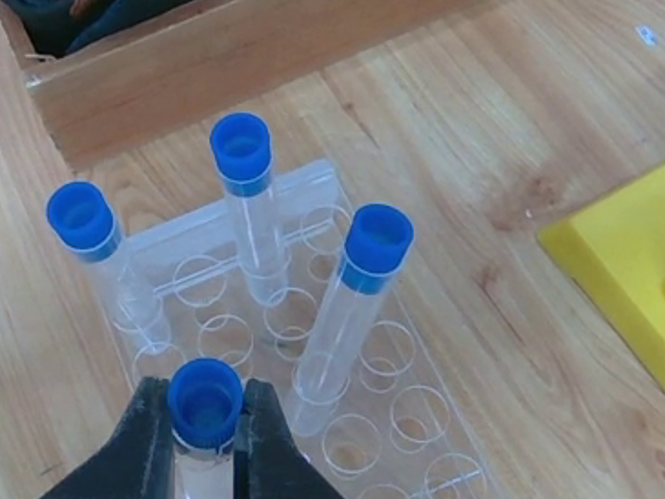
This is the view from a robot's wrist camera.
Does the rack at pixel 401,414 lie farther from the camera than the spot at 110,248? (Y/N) Y
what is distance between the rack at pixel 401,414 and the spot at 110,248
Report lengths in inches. 4.2 inches
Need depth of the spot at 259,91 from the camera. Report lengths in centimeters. 27.6 centimeters
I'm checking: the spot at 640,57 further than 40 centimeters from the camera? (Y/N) N
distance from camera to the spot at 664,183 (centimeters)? 25.0 centimeters
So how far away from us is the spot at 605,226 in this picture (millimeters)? 243 millimeters
